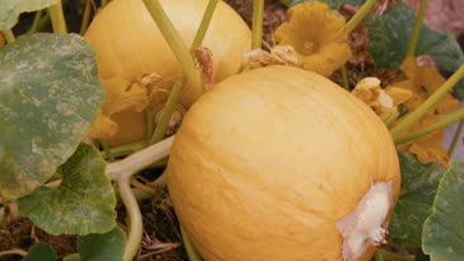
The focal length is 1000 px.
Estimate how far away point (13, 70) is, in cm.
101.0
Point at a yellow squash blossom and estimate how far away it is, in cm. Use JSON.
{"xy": [420, 96], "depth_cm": 140.5}
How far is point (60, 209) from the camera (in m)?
1.040
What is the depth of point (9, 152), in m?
0.994
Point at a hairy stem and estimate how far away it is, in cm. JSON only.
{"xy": [451, 119], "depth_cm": 123.2}
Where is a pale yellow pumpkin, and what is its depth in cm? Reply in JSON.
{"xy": [278, 181], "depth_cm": 106.1}
